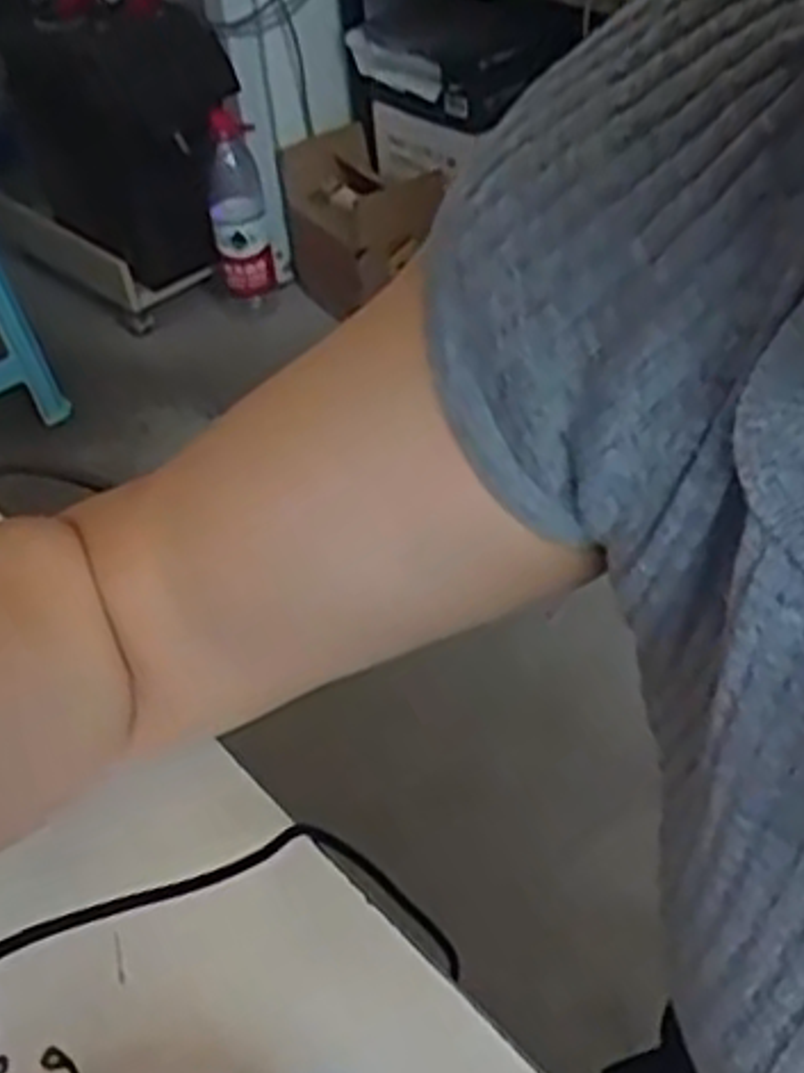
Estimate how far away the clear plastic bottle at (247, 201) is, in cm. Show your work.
Edge pixels: (218, 106), (252, 297)
True size ≈ 28.3 cm
Apparent size = √((252 − 218)² + (297 − 106)²) = 194 px
Focal length ≈ 1280 px
Depth = focal length × true size ÷ apparent size = 1280 × 28.3 ÷ 194 = 186.7 cm
